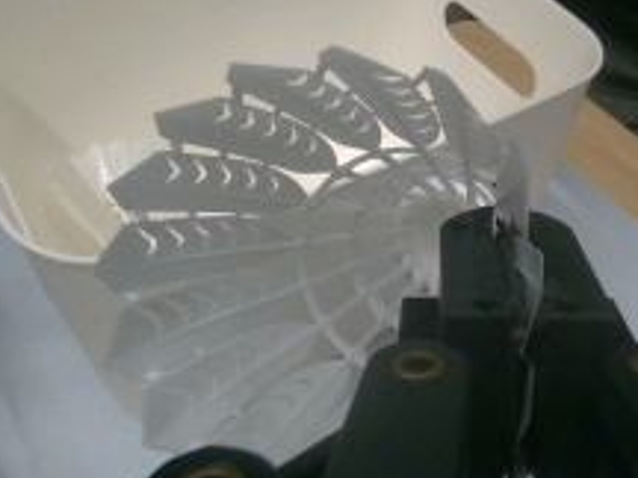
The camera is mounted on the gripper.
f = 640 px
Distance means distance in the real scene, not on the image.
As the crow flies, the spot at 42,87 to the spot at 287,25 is 137 millimeters.
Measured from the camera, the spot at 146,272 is 154 millimeters away.
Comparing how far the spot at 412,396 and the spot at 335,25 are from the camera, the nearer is the spot at 412,396.
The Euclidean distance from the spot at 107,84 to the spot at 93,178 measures 53 millimeters.
